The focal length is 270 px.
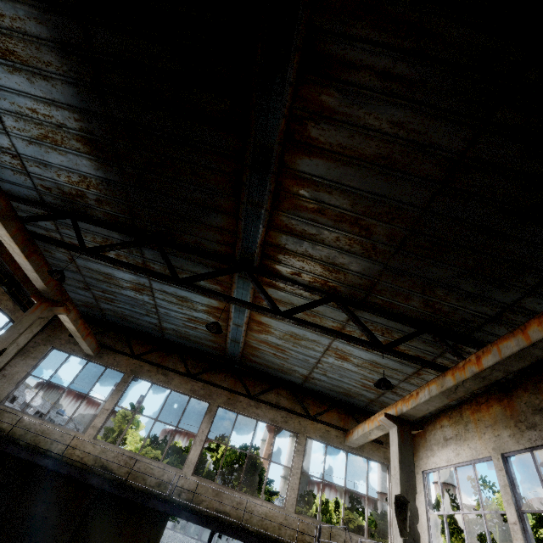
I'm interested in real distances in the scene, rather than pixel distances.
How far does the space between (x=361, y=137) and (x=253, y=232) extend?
3511 mm

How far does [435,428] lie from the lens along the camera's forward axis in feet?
36.4

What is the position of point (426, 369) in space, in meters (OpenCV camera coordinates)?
(5.40, 3.41, 9.46)

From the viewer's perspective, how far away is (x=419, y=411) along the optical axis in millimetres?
8008

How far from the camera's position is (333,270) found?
7.53m

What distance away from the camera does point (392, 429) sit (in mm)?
8633

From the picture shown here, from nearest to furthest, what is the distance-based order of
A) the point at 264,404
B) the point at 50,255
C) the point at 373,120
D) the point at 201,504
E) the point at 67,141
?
the point at 373,120 < the point at 67,141 < the point at 201,504 < the point at 50,255 < the point at 264,404

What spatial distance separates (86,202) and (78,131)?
7.43 feet

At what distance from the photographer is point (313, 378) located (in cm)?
1238

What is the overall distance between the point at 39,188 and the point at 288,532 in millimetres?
14172

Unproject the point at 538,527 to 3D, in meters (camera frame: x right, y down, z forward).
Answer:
(12.66, 12.14, 12.88)

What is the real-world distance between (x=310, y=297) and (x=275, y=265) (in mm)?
1609

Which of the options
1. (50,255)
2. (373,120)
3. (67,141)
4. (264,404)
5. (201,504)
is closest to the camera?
(373,120)

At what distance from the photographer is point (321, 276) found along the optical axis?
7.82 m

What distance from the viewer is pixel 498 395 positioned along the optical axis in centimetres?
877

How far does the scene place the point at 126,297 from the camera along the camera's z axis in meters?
11.6

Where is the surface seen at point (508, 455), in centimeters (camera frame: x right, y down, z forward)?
(693, 536, 793)

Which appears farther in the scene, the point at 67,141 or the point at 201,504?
the point at 201,504

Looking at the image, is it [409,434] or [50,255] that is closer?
[409,434]

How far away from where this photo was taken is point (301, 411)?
12.5 metres

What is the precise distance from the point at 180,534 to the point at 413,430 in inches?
1132

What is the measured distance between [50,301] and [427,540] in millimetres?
15714

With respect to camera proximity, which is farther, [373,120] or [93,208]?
[93,208]
